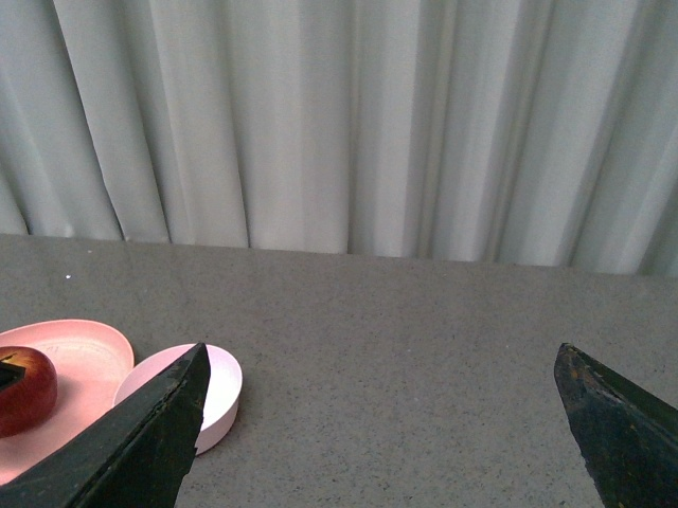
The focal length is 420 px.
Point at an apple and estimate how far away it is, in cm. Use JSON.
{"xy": [38, 401], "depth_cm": 39.5}
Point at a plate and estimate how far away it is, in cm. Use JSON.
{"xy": [90, 354], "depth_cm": 49.6}
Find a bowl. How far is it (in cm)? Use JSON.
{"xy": [222, 415], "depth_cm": 37.6}
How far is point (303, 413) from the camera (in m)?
0.429
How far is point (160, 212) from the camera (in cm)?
71.8
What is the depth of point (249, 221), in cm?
72.2
